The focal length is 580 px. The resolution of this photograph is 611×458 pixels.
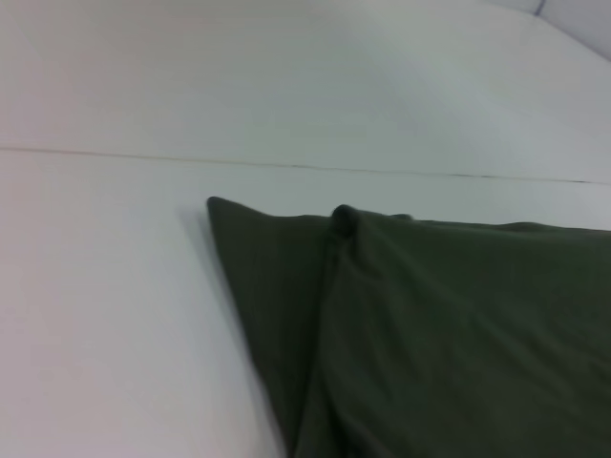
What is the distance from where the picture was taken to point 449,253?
0.37m

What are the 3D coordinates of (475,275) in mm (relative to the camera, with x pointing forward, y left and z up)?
(356, -108, -26)

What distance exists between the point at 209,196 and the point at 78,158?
7.7cm

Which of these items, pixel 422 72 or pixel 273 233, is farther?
pixel 422 72

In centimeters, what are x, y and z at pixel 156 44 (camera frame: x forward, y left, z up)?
(49.2, 12.0, 15.9)

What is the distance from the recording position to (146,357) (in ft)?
0.80

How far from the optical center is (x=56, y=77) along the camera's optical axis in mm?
401

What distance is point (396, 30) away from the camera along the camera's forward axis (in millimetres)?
750

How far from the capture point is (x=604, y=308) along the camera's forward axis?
1.190ft

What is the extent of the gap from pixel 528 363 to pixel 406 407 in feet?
0.29

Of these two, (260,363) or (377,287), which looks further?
(377,287)

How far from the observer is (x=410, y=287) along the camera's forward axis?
327 mm

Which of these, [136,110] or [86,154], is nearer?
[86,154]

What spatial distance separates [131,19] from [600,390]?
45.9 cm

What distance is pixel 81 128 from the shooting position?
0.36 m

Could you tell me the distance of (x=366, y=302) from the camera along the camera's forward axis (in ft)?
1.00

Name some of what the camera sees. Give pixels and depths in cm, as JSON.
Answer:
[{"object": "shirt", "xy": [439, 334], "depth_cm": 30.2}, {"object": "table", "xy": [144, 268], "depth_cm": 28.3}]

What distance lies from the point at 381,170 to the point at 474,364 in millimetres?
184
